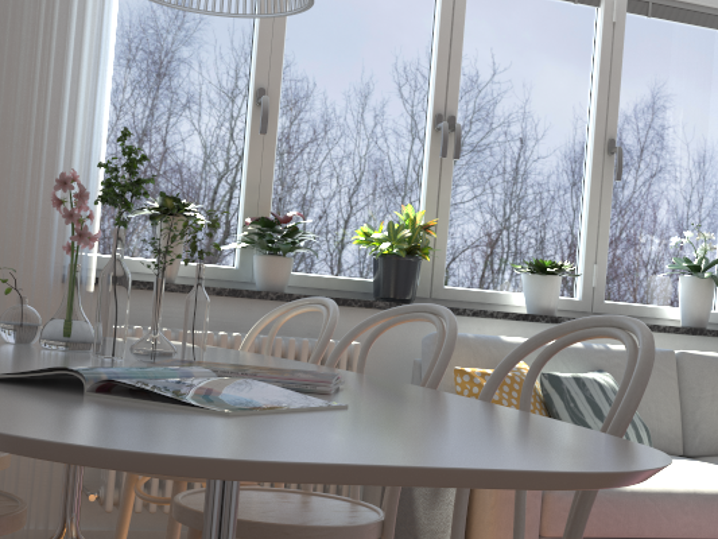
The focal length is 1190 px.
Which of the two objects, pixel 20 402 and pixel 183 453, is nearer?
pixel 183 453

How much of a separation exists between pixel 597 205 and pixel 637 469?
13.6ft

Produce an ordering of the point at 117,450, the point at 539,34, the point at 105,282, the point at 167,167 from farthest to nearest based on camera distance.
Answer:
the point at 539,34, the point at 167,167, the point at 105,282, the point at 117,450

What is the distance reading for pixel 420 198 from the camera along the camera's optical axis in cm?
486

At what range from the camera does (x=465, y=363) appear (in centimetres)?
425

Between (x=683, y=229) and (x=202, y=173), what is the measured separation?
2.20 m

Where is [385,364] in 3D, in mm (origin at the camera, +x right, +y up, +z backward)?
(101, -360, -4532)

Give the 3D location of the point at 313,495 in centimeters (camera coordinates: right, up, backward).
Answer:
(-9, -46, -243)

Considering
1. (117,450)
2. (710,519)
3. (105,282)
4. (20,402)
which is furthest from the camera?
(710,519)

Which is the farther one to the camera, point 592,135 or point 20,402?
point 592,135

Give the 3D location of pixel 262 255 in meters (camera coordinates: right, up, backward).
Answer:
(-0.36, 0.05, -4.39)

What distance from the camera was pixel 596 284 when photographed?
5117 millimetres

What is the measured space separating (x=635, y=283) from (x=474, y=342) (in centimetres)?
125

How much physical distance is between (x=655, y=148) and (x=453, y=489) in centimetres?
232

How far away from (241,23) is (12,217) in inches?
48.4

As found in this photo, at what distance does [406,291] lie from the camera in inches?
180

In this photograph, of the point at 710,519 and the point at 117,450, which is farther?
the point at 710,519

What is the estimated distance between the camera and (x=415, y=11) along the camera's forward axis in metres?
4.86

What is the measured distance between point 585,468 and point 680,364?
3.75 meters

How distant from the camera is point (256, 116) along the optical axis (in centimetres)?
457

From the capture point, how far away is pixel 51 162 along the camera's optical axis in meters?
3.98

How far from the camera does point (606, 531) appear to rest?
3.56 metres

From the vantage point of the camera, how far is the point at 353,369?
4.25 metres
